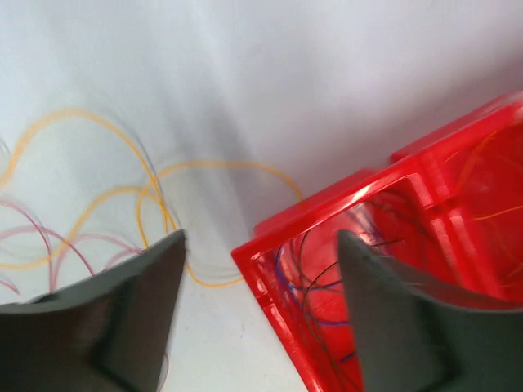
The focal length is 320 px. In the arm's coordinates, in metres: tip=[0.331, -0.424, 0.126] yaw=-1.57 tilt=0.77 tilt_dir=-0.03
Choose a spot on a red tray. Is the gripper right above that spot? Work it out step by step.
Red tray: at (467, 222)
Spot straight below the gripper: (258, 204)
Error right in the image ≈ 0.119 m
Error up in the image ≈ -0.001 m
Image right, in the arm's axes = (cos(yaw), sin(yaw)) = (cos(-1.57), sin(-1.57)) = (0.001, -1.000)
Image up, in the arm's axes = (-sin(yaw), cos(yaw)) = (1.000, 0.001)
Move = error right × image right + error up × image up = 0.119 × (0.001, -1.000) + (-0.001) × (1.000, 0.001) = (-0.001, -0.119) m
Target = tip + move = (0.331, -0.424) + (-0.001, -0.119) = (0.330, -0.543) m
Length of the move = √((-0.001)² + (-0.119)²) = 0.119 m
Lined up (within 0.02 m)? 0.119 ≥ 0.02, so no
